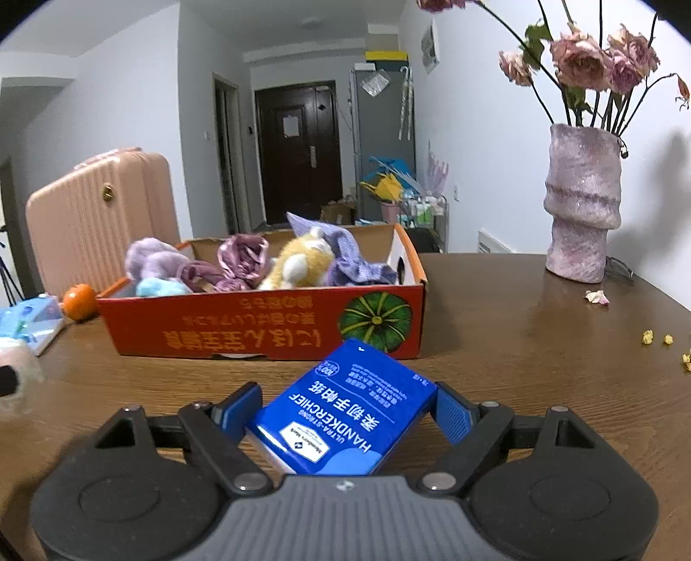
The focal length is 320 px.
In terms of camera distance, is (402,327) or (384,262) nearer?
(402,327)

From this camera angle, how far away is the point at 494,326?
31.0cm

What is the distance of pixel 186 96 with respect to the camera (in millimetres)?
2081

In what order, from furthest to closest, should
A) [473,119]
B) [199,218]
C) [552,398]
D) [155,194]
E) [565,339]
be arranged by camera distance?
1. [199,218]
2. [473,119]
3. [155,194]
4. [565,339]
5. [552,398]

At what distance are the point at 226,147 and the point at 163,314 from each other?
3.757 meters

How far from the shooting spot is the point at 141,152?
0.395 m

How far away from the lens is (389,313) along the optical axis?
24.7 centimetres

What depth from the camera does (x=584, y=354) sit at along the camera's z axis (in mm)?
248

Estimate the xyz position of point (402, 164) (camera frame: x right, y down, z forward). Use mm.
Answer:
(443, -1172, 2350)

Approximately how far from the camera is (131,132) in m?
2.026

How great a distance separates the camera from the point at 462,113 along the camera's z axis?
1.328m

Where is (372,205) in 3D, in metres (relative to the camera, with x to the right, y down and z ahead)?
(0.239, -0.969, 2.815)

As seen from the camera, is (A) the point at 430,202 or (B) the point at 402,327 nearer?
(B) the point at 402,327

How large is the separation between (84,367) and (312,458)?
33.3cm

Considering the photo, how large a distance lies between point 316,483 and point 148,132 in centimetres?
304.8

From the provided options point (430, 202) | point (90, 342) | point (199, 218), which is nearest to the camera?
point (90, 342)

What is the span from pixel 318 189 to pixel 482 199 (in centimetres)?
354.5

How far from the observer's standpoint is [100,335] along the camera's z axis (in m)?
0.339

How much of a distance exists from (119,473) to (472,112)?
5.373 ft

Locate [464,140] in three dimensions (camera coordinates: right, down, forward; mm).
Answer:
(599, -868, 1386)

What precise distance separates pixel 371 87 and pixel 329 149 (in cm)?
192.8

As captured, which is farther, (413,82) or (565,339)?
(413,82)

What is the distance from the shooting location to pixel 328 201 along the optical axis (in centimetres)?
454.3
